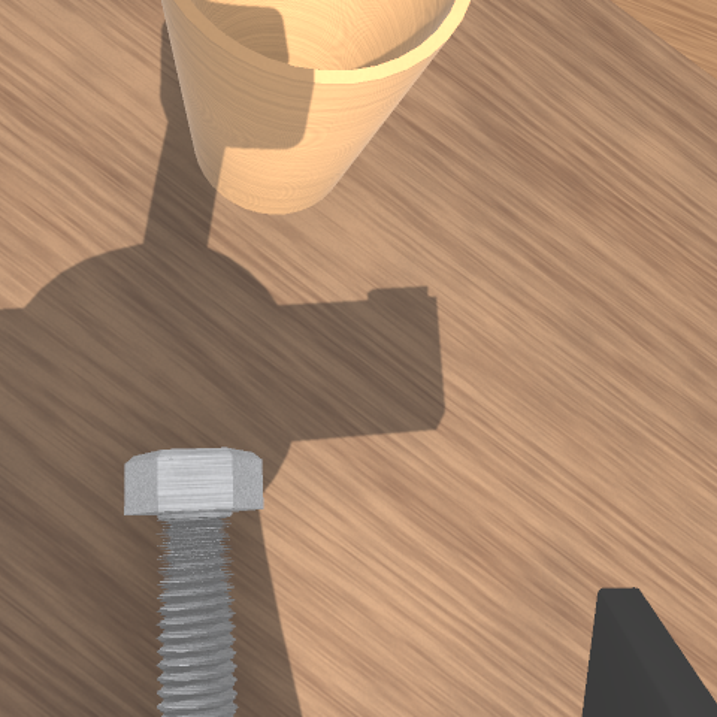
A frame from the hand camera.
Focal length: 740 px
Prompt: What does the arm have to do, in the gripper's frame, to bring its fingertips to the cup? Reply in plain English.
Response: That's 0.3 cm right, 6.0 cm up and 10.1 cm forward.

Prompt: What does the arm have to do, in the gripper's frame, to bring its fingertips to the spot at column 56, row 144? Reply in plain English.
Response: That's 7.0 cm left, 5.0 cm up and 16.7 cm forward.

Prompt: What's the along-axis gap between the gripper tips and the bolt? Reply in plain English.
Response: About 8.9 cm, forward only.

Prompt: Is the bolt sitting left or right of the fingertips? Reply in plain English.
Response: Hmm, left.

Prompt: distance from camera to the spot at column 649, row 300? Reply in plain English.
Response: The camera is 25.0 cm from the spot at column 649, row 300.

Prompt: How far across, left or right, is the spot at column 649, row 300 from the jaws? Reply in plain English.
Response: Looks like 12.2 cm right.

